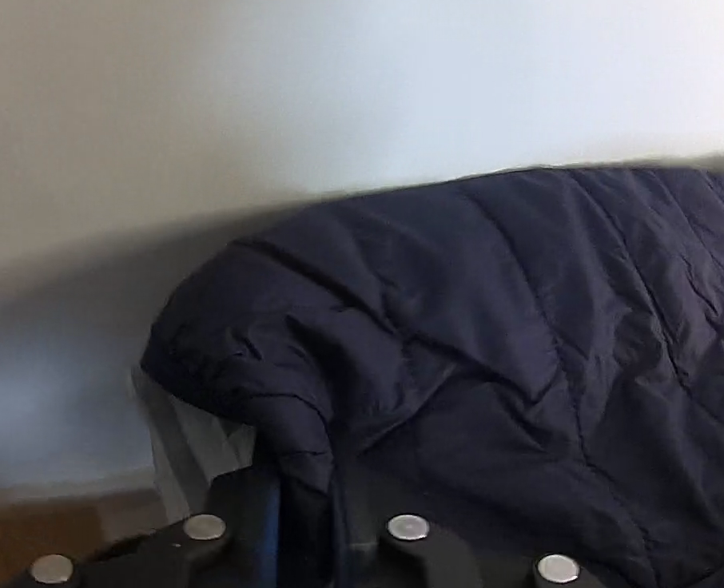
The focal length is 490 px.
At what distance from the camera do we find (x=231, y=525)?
0.242ft

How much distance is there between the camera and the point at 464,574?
0.07 m

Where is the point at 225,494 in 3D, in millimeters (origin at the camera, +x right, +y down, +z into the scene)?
(-24, 37, 83)

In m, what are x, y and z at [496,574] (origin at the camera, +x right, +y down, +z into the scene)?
(0.024, 0.045, 0.070)

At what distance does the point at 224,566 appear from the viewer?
0.216ft

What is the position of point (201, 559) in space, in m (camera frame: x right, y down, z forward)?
(-0.023, 0.040, 0.064)

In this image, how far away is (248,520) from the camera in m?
0.07

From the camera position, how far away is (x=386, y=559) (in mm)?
71

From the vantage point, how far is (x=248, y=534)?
72mm

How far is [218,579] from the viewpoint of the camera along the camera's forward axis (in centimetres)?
6.3

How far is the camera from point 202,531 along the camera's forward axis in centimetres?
7.0

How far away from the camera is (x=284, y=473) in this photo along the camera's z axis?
9.0 centimetres
